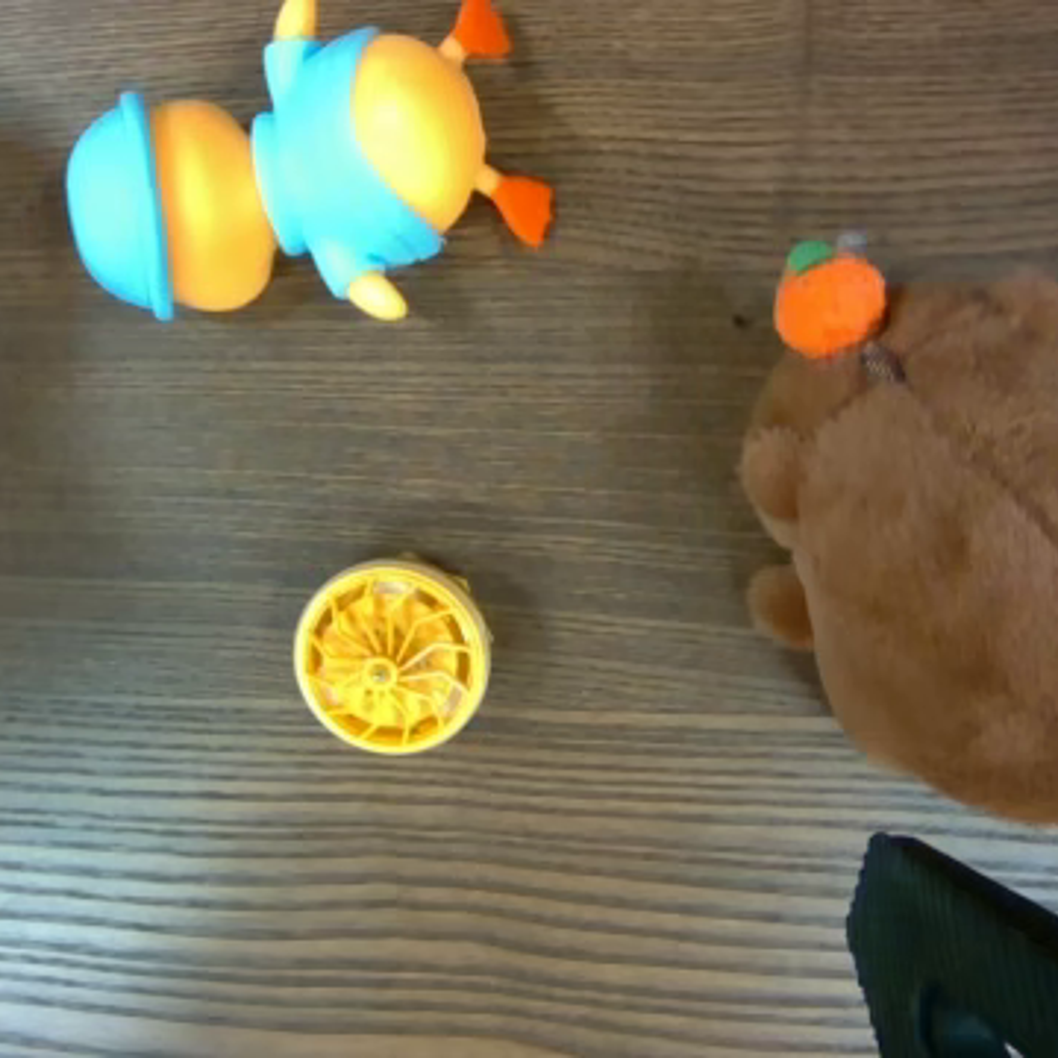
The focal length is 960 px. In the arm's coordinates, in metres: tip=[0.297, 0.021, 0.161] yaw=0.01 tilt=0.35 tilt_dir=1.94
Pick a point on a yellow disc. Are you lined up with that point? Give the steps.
Yellow disc: at (392, 630)
Where the gripper would land: (467, 603)
Offset right in the image ≈ -0.019 m
Offset up in the image ≈ -0.008 m
Image right, in the arm's axes = (cos(yaw), sin(yaw)) = (cos(0.01), sin(0.01)) = (1.000, 0.010)
Image up, in the arm's axes = (-sin(yaw), cos(yaw)) = (-0.010, 1.000)
Move = offset right · image right + offset up · image up = -0.019 · (1.000, 0.010) + (-0.008) · (-0.010, 1.000) = (-0.019, -0.008) m
Target = tip + move = (0.297, 0.021) + (-0.019, -0.008) = (0.278, 0.013) m
Distance to move = √((-0.019)² + (-0.008)²) = 0.021 m
Lined up (within 0.02 m)? 0.021 ≥ 0.02, so no
